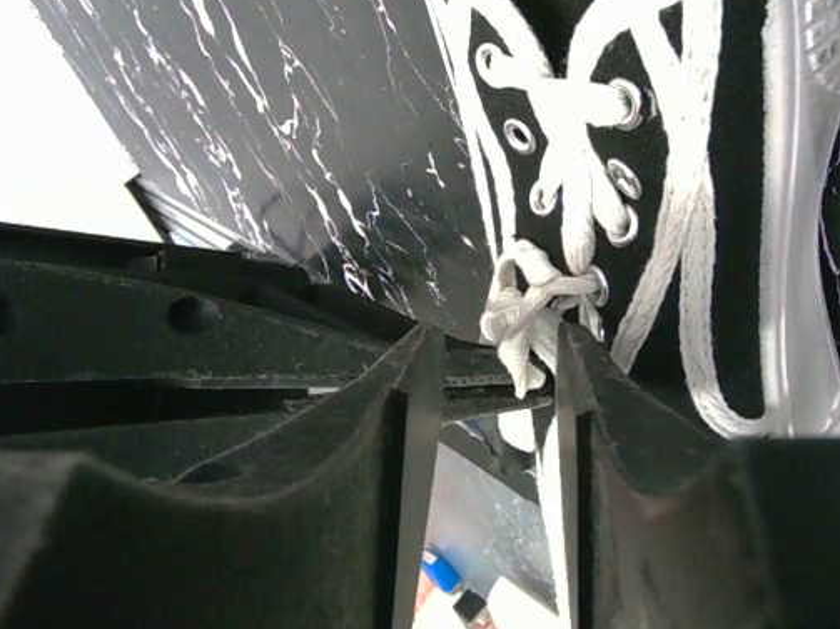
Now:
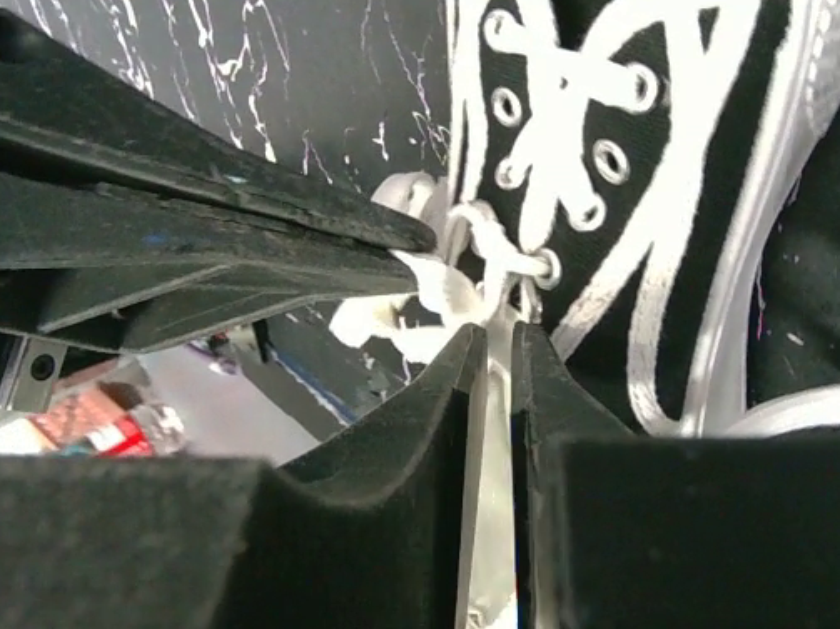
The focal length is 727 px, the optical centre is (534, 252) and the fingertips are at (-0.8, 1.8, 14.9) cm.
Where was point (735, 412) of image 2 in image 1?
[832, 388]
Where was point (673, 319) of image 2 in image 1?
[722, 326]
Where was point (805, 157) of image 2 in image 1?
[837, 117]
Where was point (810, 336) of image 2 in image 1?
out of view
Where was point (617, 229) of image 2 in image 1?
[647, 243]
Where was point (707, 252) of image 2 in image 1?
[742, 251]
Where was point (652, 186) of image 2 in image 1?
[664, 199]
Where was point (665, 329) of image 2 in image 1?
[716, 338]
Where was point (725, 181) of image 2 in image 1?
[741, 177]
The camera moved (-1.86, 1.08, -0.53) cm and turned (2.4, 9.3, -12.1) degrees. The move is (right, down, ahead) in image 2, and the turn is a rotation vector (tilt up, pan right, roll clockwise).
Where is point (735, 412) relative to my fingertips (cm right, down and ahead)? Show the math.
Match in image 1: (832, 388)
Lens distortion: small
With the camera's turn undone = (832, 388) rotated by (-2.4, -9.3, 12.1) degrees = (669, 458)
Parallax in x = 669 - 735 = -66 px
Pixels from centre = 669 - 534 = 135 px
Depth = (focal length * move right - pixels from centre * move ahead) / parallax = (727 * (-1.86) - 135 * (-0.53)) / (-66) = (-1352.22 - (-71.55)) / (-66) = -1280.67 / (-66) = 19.4 cm
Right of the camera = (x - centre x) * depth / focal length = (735 - 534) * 19.4 / 727 = 5.4 cm
Down from the camera = (y - centre y) * depth / focal length = (412 - 252) * 19.4 / 727 = 4.3 cm
From the fingertips = (right, down, depth) - fingertips = (5.4, 4.3, 19.4) - (-0.8, 1.8, 14.9) = (6.2, 2.5, 4.5) cm
Is that point where the fingertips would close? no
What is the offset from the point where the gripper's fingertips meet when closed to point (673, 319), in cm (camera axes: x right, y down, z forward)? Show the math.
Match in image 1: (722, 326)
Lens distortion: small
With the camera's turn undone = (722, 326) rotated by (-2.4, -9.3, 12.1) degrees = (579, 379)
Parallax in x = 579 - 673 = -94 px
Pixels from centre = 579 - 534 = 45 px
Depth = (focal length * move right - pixels from centre * move ahead) / parallax = (727 * (-1.86) - 45 * (-0.53)) / (-94) = (-1352.22 - (-23.85)) / (-94) = -1328.37 / (-94) = 14.1 cm
Right of the camera = (x - centre x) * depth / focal length = (673 - 534) * 14.1 / 727 = 2.7 cm
Down from the camera = (y - centre y) * depth / focal length = (319 - 252) * 14.1 / 727 = 1.3 cm
From the fingertips = (right, down, depth) - fingertips = (2.7, 1.3, 14.1) - (-0.8, 1.8, 14.9) = (3.5, -0.5, -0.8) cm
Is that point where the fingertips would close? maybe
